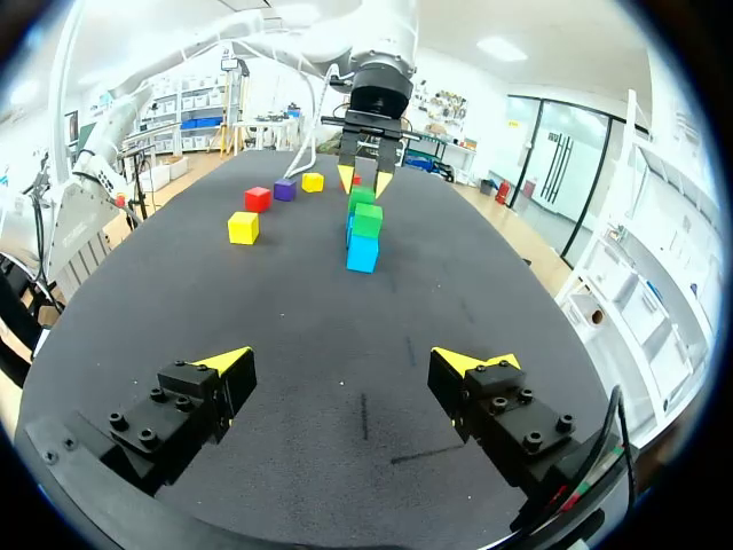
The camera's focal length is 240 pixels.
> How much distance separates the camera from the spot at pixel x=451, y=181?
4228 mm.
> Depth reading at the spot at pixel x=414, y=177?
681 mm.
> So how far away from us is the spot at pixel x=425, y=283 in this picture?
274 mm.
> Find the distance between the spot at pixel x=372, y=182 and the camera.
559 mm.
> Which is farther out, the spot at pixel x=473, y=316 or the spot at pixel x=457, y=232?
The spot at pixel x=457, y=232.
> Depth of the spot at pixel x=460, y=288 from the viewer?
278 mm.
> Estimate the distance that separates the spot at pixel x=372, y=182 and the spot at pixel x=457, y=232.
247 mm.
